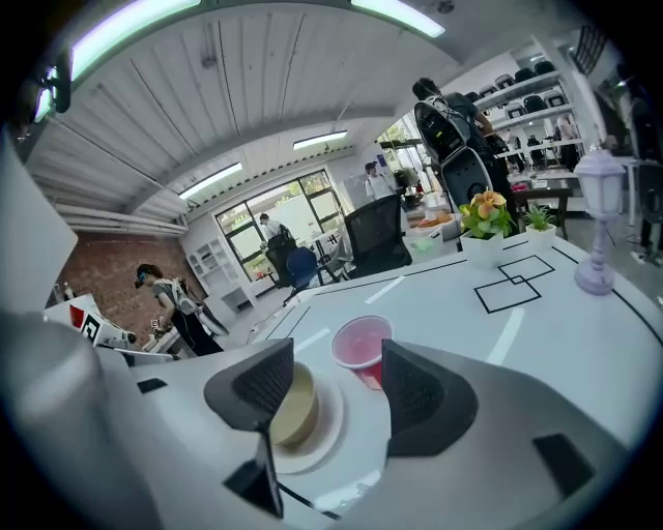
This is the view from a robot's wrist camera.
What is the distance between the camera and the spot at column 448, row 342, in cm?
It's about 17.0cm away.

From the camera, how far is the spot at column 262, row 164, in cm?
The camera is 312.3cm from the spot at column 262, row 164.

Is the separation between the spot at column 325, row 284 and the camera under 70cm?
Nope

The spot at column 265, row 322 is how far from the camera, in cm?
Somewhere near 253.2cm.

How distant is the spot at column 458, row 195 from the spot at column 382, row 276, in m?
I'd say 0.939m.

